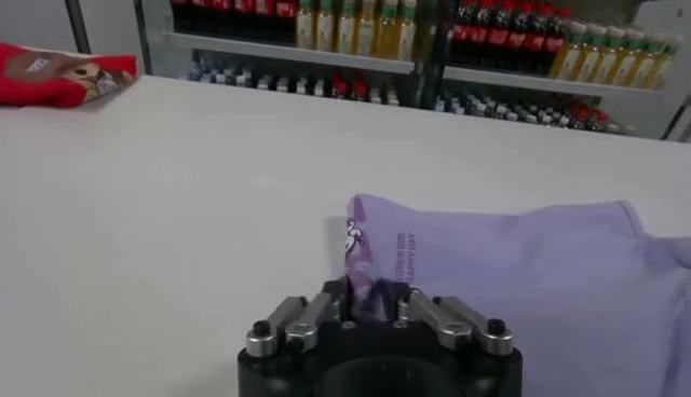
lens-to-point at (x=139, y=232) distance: 0.26 m
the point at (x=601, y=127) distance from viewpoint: 1.42 m
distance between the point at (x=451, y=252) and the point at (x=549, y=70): 1.38 m
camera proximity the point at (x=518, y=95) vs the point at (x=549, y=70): The point at (x=549, y=70)
